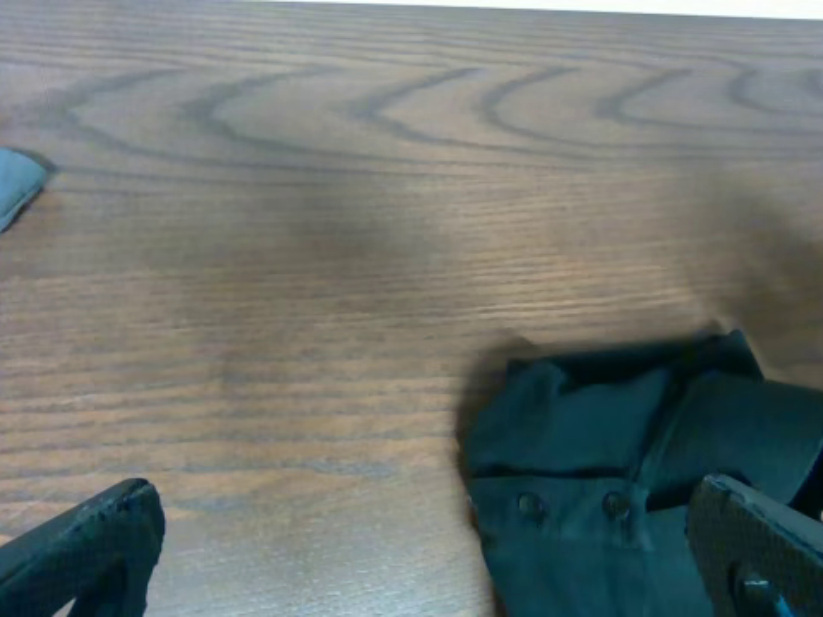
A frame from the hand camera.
* **lateral move to align with the black fabric located at [607, 427]:** right by 10 cm
* **the black fabric located at [607, 427] approach depth from the fingertips:** 17 cm
